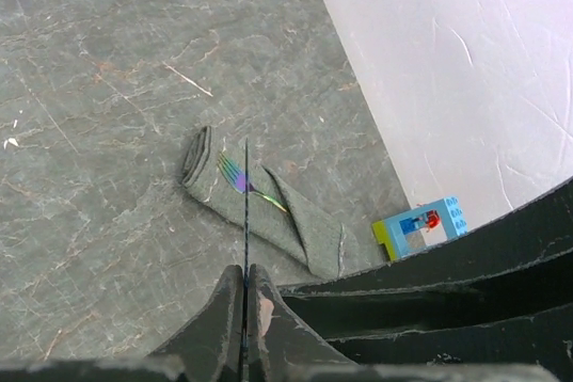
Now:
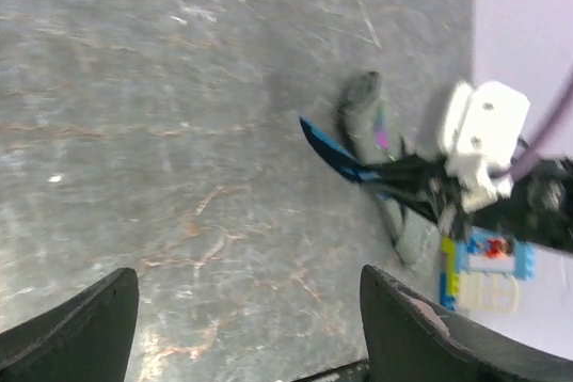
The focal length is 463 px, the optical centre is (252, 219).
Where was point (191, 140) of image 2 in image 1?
[6, 305]
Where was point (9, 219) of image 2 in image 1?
out of view
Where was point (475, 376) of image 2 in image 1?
on the gripper
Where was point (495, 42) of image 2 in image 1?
[355, 15]
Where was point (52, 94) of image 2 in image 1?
out of view
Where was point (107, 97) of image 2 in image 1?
out of view
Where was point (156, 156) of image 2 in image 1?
out of view
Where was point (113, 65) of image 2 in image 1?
out of view
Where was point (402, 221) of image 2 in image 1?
[303, 248]
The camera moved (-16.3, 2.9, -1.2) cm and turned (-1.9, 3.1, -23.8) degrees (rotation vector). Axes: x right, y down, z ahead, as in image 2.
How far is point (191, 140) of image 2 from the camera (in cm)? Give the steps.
In image 1: (6, 305)
Lens distortion: small
With the camera's turn undone = (6, 305) rotated by (1.9, -3.1, 23.8) degrees = (-37, 177)
Parallax in x = -37 − 191 = -228 px
Pixels from centre = -37 − 252 = -289 px
Depth = (focal length × move right − pixels from centre × move ahead) ÷ parallax = (463 × (-16.3) − (-289) × (-1.2)) ÷ (-228) = (-7546.9 − 346.8) ÷ (-228) = -7893.7 ÷ (-228) = 34.6 cm
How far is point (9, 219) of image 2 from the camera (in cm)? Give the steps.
In image 1: out of view, so can't triangulate
Depth ≈ 24.8 cm
